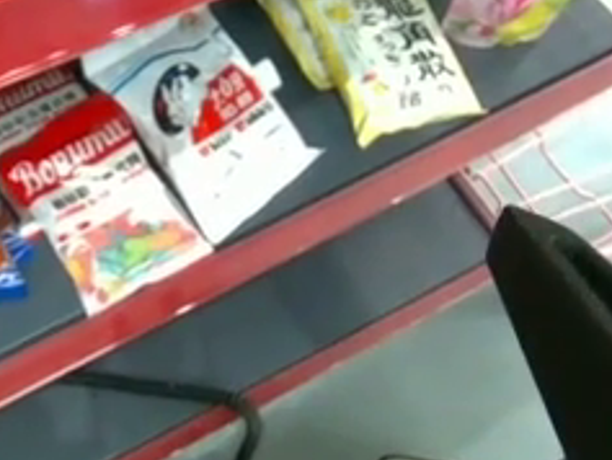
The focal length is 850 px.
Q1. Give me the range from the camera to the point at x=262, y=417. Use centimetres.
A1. 120.9

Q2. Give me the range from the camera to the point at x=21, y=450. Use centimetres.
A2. 102.6

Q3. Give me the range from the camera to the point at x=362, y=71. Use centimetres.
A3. 85.4

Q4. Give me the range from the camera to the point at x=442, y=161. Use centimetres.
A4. 88.6

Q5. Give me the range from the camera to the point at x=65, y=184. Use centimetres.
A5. 71.0

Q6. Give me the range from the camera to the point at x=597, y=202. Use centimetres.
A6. 144.6

